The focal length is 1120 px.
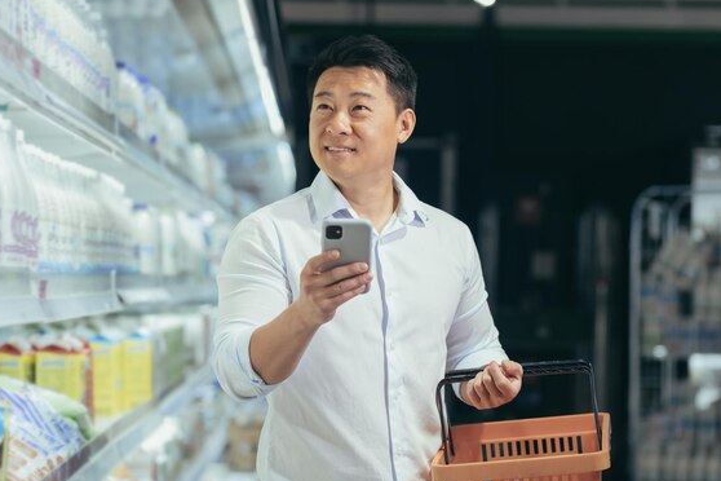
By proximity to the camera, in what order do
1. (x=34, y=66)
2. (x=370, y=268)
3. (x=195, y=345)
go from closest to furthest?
(x=370, y=268)
(x=34, y=66)
(x=195, y=345)

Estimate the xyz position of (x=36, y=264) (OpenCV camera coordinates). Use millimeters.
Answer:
(-649, 48, 2239)

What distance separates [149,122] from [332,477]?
1.80 meters

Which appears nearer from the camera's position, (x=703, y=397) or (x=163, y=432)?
(x=163, y=432)

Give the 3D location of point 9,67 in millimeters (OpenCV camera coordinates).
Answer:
(-584, -287, 1862)

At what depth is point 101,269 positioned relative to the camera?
9.63 feet

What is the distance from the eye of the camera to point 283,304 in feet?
7.01

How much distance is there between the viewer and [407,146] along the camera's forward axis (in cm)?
919

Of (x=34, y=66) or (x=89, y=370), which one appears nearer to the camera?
(x=34, y=66)

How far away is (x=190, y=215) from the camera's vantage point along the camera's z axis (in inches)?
211

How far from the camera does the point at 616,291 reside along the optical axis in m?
8.87

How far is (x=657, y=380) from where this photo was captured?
7704mm

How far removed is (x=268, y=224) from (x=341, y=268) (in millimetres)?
464

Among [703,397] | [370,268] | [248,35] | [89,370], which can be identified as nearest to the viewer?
[370,268]

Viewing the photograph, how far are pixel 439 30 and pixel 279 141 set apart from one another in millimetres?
3567

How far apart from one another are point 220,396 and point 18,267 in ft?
14.6

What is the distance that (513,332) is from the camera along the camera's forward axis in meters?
8.73

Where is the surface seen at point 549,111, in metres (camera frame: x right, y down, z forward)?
(1.58, -1.07, 9.33)

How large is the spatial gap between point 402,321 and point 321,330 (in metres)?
0.17

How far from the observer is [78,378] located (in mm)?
2844

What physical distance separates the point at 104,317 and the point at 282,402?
6.03 ft

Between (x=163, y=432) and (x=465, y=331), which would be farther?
(x=163, y=432)

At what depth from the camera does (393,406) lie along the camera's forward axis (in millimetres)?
2184
